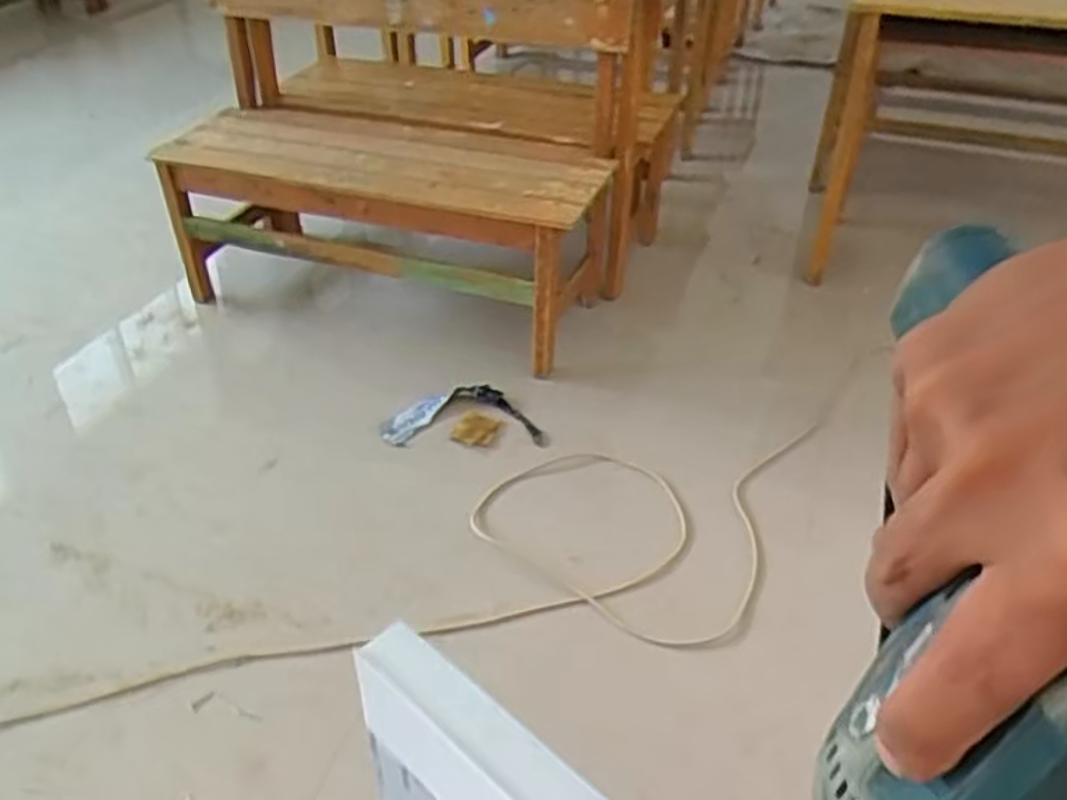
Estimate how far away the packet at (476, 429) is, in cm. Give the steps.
Edge pixels: (449, 429), (502, 429)
Real span ≈ 11.3 cm
Span in pixels = 502 - 449 = 53 px
Focal length ≈ 880 px
Distance from the camera = focal length · real span / span in pixels = 880 · 11.3 / 53 = 187.6 cm
